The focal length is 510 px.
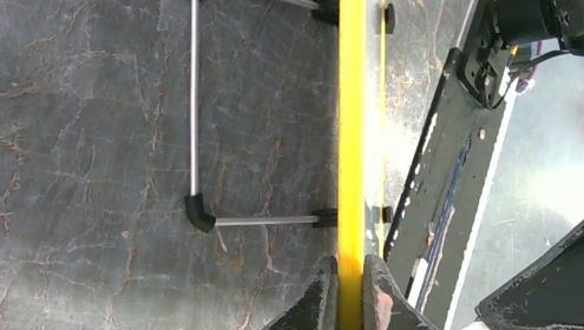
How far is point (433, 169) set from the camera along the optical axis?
1.577 ft

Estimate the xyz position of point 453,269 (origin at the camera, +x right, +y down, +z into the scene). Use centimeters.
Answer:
(16.6, 10.7, 50.1)

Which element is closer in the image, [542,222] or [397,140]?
[397,140]

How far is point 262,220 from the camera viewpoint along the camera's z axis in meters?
0.351

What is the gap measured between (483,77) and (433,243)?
18.5 cm

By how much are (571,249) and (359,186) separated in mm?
94

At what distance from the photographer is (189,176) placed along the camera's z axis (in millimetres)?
319

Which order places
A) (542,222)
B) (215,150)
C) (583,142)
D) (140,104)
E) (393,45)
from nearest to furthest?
1. (140,104)
2. (215,150)
3. (393,45)
4. (542,222)
5. (583,142)

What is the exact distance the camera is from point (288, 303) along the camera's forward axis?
0.366m

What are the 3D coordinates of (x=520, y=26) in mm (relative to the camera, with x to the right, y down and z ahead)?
(235, -143, 509)

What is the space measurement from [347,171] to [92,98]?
202 mm

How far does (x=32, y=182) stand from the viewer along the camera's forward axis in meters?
0.266

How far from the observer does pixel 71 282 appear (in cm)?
27.5

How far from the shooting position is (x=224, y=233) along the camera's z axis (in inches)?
13.12

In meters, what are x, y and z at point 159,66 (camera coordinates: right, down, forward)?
(-0.074, -0.056, 0.308)

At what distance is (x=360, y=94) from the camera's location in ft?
0.404

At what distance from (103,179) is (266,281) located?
0.128 m

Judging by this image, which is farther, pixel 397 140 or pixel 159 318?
pixel 397 140

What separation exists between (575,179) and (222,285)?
603mm

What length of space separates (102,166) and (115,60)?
0.189 ft

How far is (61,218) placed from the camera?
273 millimetres

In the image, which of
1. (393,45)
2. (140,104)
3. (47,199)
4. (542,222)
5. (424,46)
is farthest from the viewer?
(542,222)
